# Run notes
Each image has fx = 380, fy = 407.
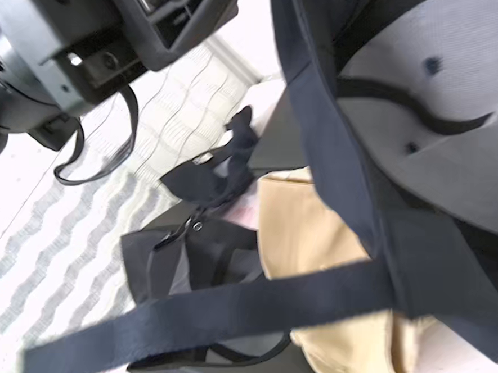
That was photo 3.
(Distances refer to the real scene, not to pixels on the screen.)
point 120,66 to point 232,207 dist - 53.8cm
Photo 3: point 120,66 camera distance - 14.3cm
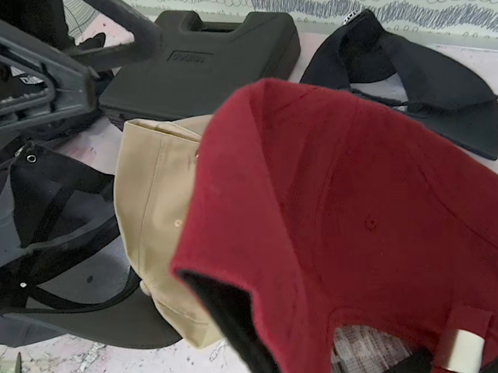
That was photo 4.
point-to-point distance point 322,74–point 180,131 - 16.6cm
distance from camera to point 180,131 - 37.8cm
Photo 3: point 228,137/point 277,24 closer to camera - point 277,24
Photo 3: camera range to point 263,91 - 84.2cm
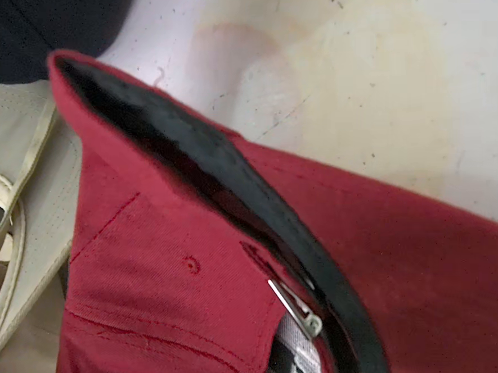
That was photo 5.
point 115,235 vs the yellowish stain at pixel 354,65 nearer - the yellowish stain at pixel 354,65
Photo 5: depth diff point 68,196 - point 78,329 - 3.0cm
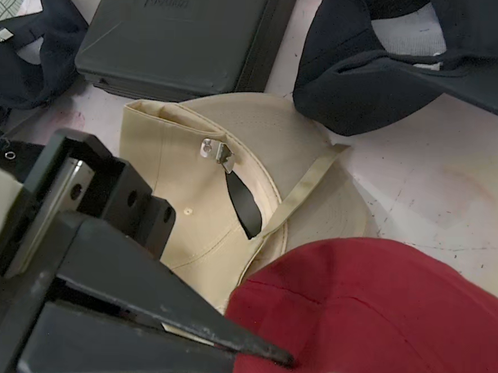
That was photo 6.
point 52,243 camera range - 12.4cm
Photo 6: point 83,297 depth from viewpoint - 12.5cm
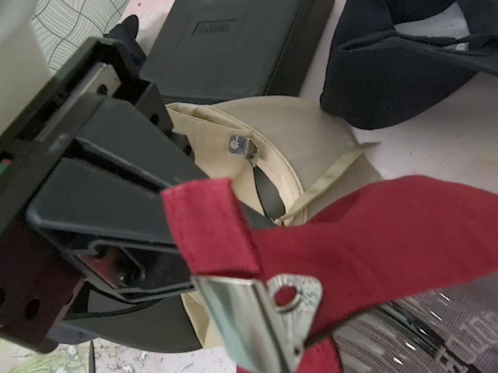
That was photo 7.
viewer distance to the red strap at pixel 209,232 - 7.3cm
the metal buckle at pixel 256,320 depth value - 7.4cm
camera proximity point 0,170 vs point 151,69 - point 0,170
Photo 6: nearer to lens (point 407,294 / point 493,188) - point 407,294
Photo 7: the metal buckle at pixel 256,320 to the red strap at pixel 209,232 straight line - 1.9cm
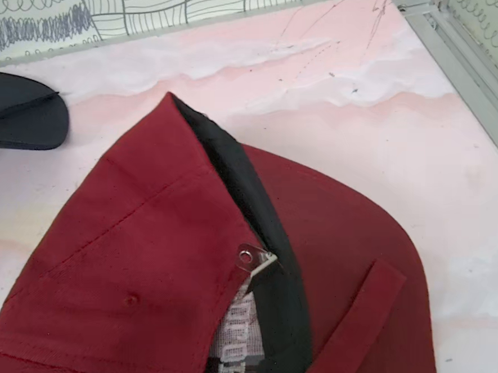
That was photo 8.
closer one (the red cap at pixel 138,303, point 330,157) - the red cap at pixel 138,303
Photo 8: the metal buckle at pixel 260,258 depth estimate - 20.0cm
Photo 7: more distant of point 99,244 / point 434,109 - point 434,109
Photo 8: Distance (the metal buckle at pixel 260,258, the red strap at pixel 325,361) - 5.7cm
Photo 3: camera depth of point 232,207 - 67.6cm
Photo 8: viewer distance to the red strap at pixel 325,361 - 17.7cm
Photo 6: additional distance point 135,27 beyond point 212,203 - 7.2cm
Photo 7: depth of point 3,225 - 10.8cm
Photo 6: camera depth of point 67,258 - 12.1cm
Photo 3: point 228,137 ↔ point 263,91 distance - 12.4cm
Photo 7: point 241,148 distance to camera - 34.5cm
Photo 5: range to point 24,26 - 19.6cm
